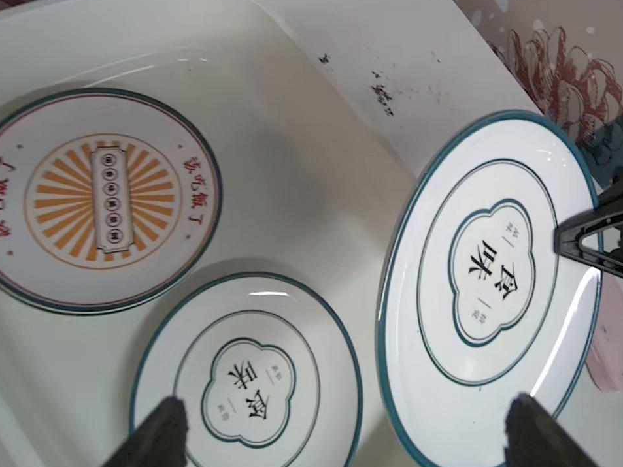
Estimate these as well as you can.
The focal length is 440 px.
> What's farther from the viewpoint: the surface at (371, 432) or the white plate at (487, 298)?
The surface at (371, 432).
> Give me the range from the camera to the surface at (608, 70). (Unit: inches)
It's 24.8 in away.
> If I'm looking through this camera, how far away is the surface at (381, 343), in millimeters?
The depth is 189 mm.
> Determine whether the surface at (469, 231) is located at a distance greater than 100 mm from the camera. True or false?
true
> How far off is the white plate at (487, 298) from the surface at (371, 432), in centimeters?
About 22.1 cm apart.
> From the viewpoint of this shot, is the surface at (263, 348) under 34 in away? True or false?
true
